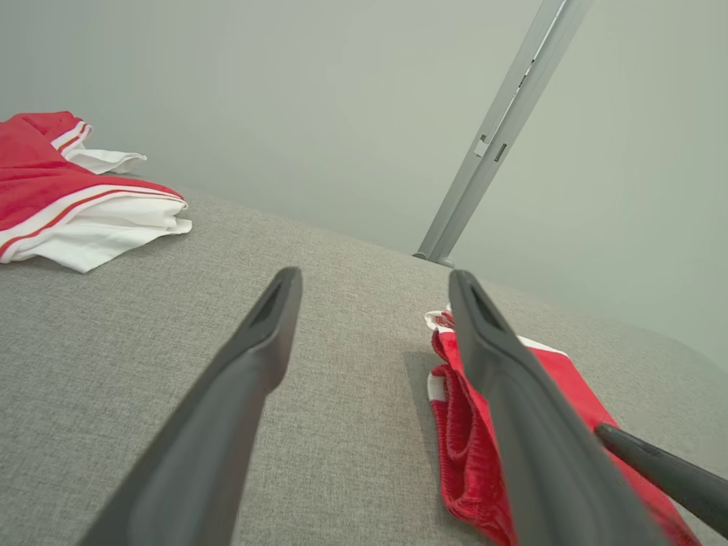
measured depth of the spot at (x=701, y=407): 41 cm.
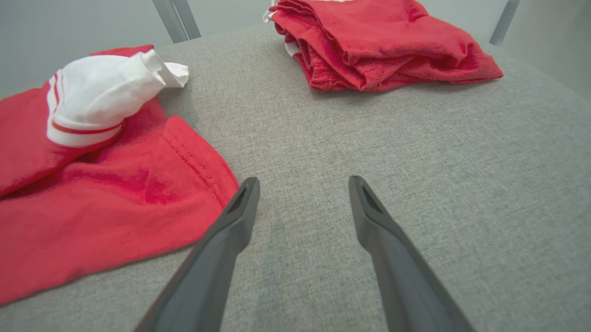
measured depth of the spot at (x=377, y=88): 18 cm.
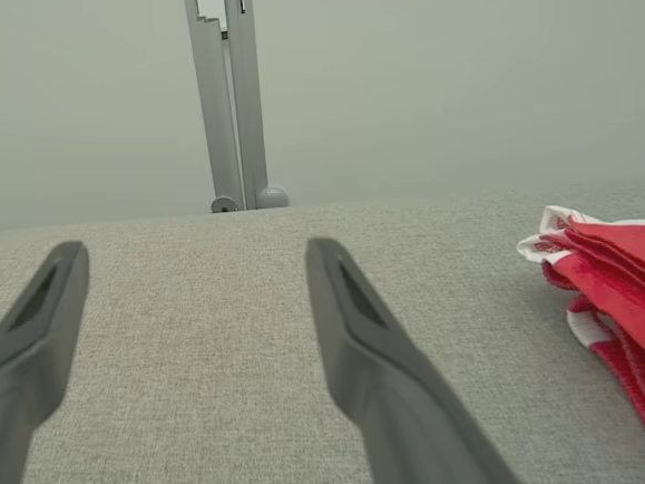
measured depth of the spot at (x=371, y=206): 45 cm.
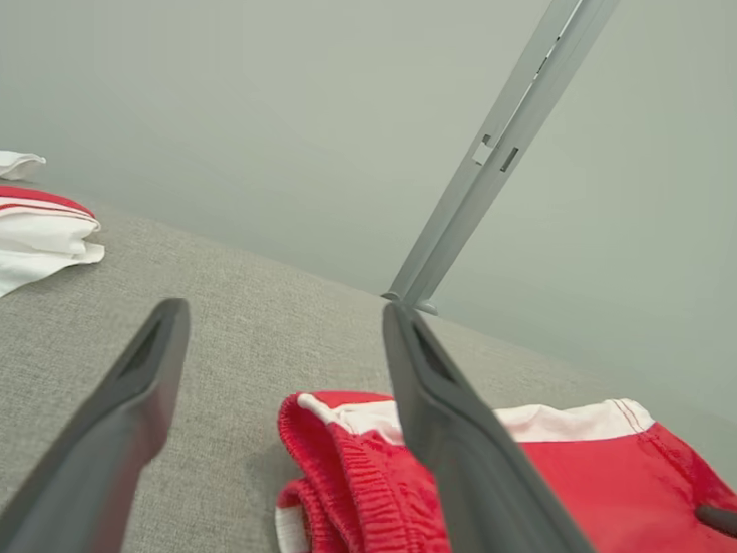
measured depth of the spot at (x=710, y=531): 35 cm.
